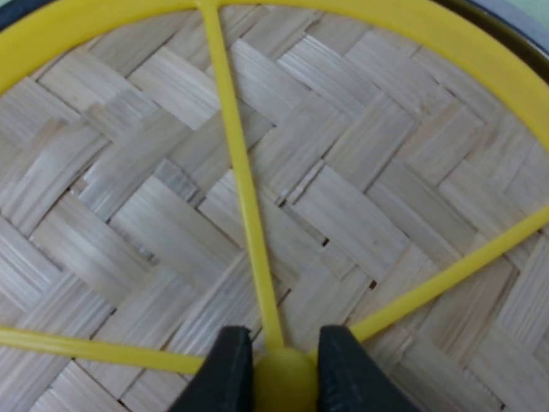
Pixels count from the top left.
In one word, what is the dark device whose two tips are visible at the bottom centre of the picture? Gripper
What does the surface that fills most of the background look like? It is a light beige surface of flat, interlaced strips that resembles woven bamboo.
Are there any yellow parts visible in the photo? Yes, there are yellow parts visible in the photo.
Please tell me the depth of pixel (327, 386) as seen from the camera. 10.2 centimetres or so.
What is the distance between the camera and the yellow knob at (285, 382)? It's about 10.9 centimetres away.
